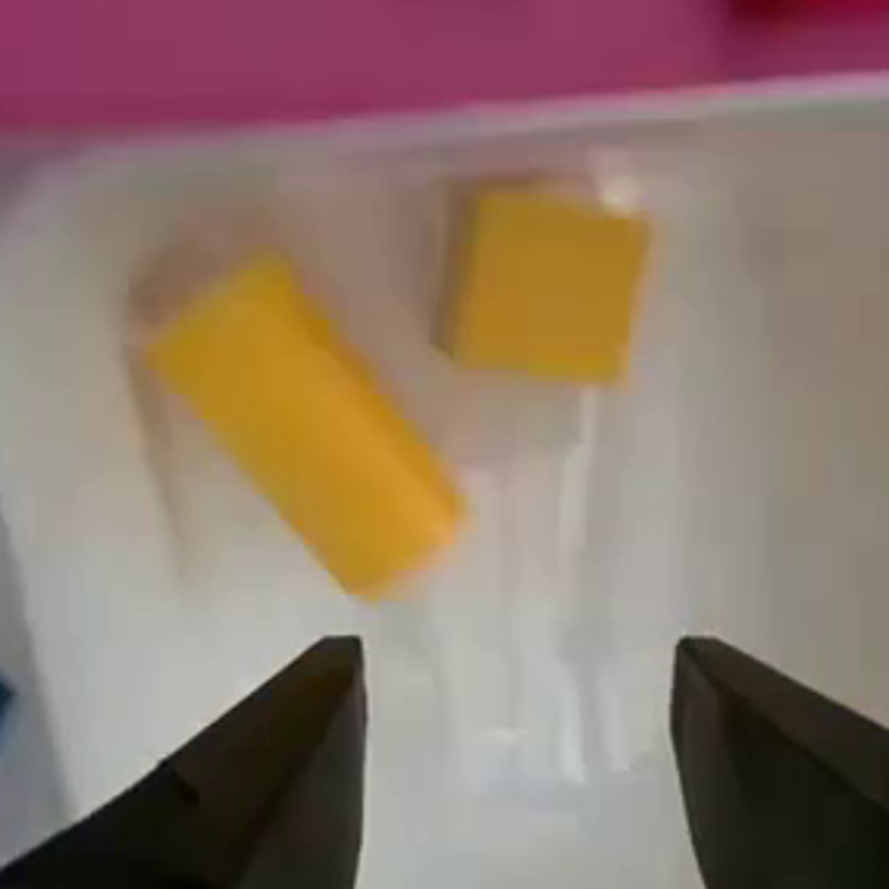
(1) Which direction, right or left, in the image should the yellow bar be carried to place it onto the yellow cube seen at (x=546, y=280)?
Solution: Right
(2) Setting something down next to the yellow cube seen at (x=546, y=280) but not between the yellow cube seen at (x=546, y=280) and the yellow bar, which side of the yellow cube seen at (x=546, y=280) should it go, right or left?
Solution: Right
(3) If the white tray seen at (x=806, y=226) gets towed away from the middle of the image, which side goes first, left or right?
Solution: Right
